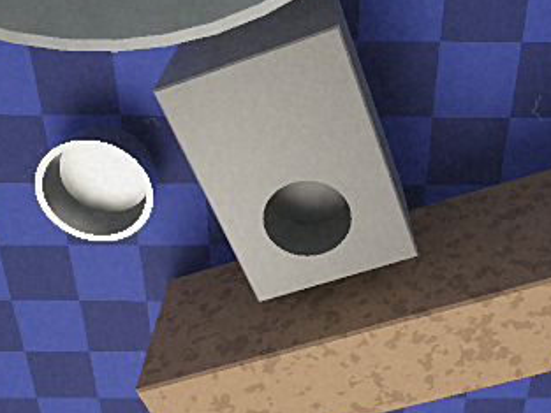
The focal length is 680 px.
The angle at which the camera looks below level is 59 deg.
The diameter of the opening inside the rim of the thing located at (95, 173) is 28 mm.
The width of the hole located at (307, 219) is 21 mm.
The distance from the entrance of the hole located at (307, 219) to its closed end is 14 mm.
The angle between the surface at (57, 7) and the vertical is 2 deg.
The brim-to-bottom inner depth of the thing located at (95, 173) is 11 mm.
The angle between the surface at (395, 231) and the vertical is 90 deg.
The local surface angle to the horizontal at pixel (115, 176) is 0 deg.
